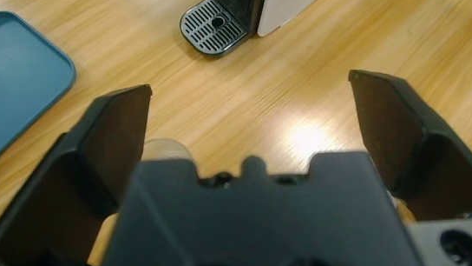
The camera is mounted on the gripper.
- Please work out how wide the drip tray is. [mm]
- It's about 87 millimetres across.
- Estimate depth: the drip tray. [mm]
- It's roughly 378 millimetres from the lens.
